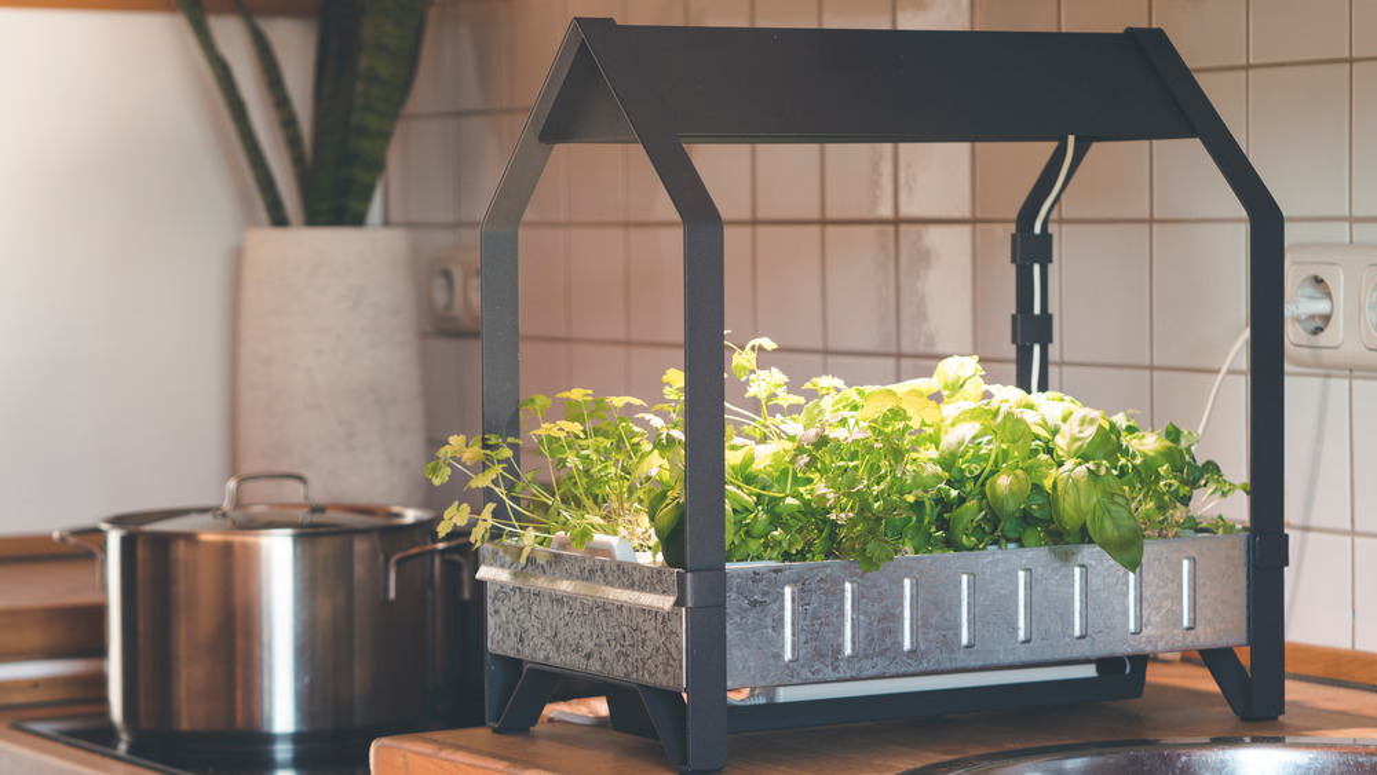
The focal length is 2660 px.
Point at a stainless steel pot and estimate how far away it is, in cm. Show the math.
Pixel: (269, 618)
Opposite edges: (108, 622), (442, 606)
Span in the image = √((442 - 108)² + (622 - 606)²) = 334 px
Physical span ≈ 26.7 cm
Distance from the camera = focal length · physical span / span in the image = 2660 · 26.7 / 334 = 212.6 cm
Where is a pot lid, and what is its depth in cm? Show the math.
Pixel: (273, 514)
Opposite edges: (141, 519), (408, 514)
Span in the image = √((408 - 141)² + (519 - 514)²) = 267 px
Physical span ≈ 21.9 cm
Distance from the camera = focal length · physical span / span in the image = 2660 · 21.9 / 267 = 218.2 cm
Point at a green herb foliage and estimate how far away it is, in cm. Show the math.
Pixel: (846, 471)
Opposite edges: (427, 471), (1242, 487)
Span in the image = √((1242 - 427)² + (487 - 471)²) = 815 px
Physical span ≈ 49.1 cm
Distance from the camera = focal length · physical span / span in the image = 2660 · 49.1 / 815 = 160.3 cm
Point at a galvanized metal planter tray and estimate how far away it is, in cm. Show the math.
Pixel: (869, 613)
Opposite edges: (489, 624), (1244, 602)
Span in the image = √((1244 - 489)² + (624 - 602)²) = 755 px
Physical span ≈ 44.7 cm
Distance from the camera = focal length · physical span / span in the image = 2660 · 44.7 / 755 = 157.5 cm
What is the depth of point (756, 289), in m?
2.346
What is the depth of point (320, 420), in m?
2.721
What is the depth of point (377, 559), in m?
2.123
